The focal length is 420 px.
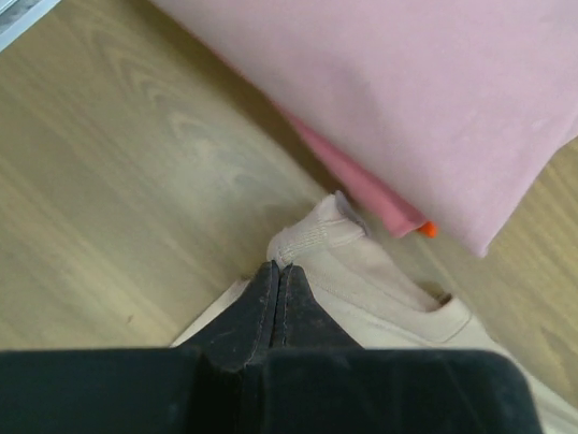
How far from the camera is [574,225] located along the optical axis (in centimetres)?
28.3

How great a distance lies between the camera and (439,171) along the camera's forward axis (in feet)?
0.54

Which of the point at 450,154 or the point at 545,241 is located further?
the point at 545,241

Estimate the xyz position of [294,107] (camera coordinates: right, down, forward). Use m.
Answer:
(0.003, -0.046, 0.180)

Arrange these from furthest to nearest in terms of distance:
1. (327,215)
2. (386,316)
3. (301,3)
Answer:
(386,316) → (327,215) → (301,3)

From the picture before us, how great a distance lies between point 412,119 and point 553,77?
67 millimetres

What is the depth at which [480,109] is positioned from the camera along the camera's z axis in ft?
0.55

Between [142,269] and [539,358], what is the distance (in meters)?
0.27

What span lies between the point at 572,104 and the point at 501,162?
0.04m

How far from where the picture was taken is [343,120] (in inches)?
6.67

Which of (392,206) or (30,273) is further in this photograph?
(30,273)

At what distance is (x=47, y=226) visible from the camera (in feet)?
0.81

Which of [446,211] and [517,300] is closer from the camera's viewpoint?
[446,211]

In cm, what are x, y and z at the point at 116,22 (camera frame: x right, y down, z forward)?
(-10.2, -11.6, 25.3)

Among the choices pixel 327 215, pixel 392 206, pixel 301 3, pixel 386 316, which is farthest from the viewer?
pixel 386 316

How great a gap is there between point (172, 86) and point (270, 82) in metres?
0.10

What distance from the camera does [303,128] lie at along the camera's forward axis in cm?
19.6

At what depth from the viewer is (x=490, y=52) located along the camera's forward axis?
0.17 metres

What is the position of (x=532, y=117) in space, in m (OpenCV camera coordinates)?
(0.100, -0.041, 0.170)

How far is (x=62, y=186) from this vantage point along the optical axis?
0.818ft

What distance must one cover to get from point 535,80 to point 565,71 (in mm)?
15

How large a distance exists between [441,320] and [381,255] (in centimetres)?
6.0

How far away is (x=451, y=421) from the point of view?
30mm
